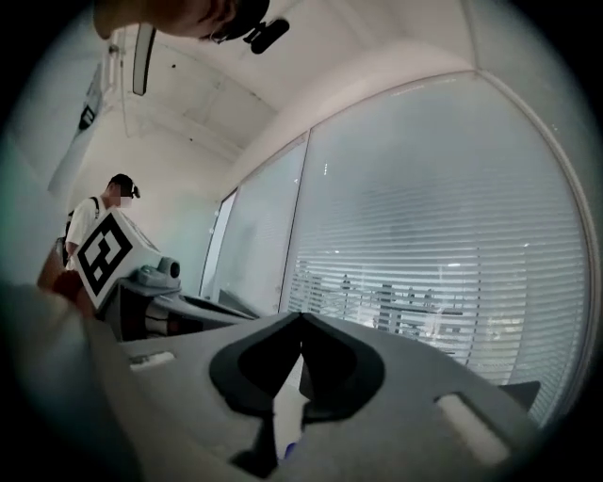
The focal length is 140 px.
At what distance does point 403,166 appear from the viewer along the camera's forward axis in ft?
1.394

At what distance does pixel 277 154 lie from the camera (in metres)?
1.180

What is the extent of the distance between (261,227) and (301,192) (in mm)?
390

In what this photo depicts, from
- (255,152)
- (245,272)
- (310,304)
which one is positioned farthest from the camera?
(255,152)

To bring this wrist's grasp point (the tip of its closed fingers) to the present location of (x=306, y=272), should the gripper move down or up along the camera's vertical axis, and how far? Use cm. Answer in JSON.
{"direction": "down", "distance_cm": 9.0}

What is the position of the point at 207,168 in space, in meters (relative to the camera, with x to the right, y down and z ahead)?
(-1.585, -1.194, 1.977)

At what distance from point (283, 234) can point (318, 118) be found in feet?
3.187

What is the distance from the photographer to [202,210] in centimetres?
193.3

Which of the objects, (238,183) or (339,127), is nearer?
(339,127)

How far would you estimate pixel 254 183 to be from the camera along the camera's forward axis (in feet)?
4.358

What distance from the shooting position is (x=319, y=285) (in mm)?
535

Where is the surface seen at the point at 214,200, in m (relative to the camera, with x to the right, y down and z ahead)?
(-1.437, -0.626, 2.063)

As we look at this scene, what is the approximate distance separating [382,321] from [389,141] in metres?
0.688

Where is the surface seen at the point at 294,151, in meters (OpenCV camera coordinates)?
(-0.063, -0.683, 0.996)

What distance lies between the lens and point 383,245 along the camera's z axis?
1.367 ft

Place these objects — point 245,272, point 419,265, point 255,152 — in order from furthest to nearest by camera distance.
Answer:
1. point 255,152
2. point 245,272
3. point 419,265

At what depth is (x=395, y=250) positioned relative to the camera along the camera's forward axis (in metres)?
0.387

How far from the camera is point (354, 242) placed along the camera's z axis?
489 millimetres

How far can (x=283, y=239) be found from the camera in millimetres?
776

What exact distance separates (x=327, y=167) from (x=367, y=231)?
0.433 meters

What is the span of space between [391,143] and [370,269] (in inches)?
20.87

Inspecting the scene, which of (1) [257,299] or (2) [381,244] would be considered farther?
(1) [257,299]

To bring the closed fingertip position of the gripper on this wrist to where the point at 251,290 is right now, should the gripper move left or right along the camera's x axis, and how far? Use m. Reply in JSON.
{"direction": "left", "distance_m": 0.324}

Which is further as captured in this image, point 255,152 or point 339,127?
point 255,152

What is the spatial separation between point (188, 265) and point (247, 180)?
1.525 meters

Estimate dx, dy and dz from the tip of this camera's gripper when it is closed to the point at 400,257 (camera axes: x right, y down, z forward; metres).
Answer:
(0.297, 0.001, 0.264)

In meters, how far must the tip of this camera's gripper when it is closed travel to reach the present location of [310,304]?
0.481
